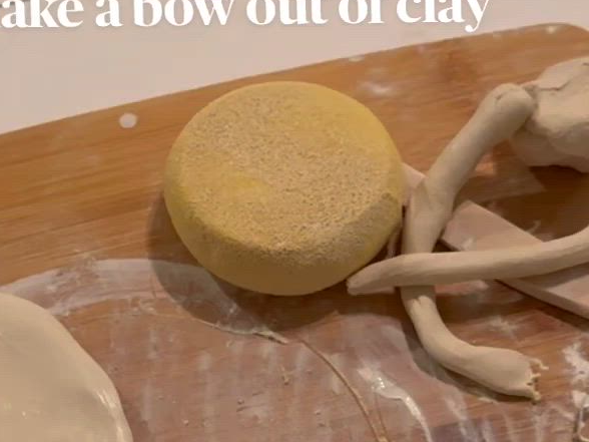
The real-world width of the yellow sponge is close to 72 mm.
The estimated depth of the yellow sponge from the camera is 555 mm.
